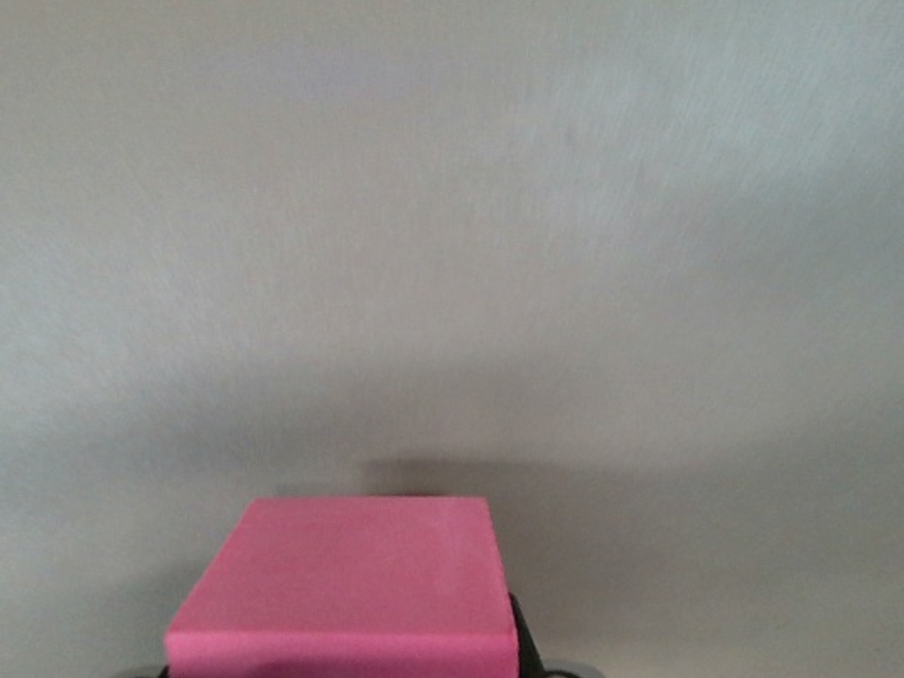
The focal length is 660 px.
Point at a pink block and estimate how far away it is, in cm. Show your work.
Location: (343, 643)
Opposite edges: (166, 641), (515, 641)
Span in the image = 515 - 166 = 349 px
Physical span ~ 5.8 cm
Distance = focal length * physical span / span in the image = 660 * 5.8 / 349 = 11.0 cm
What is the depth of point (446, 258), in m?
0.185
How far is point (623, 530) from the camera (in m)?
0.190
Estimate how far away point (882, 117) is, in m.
0.165
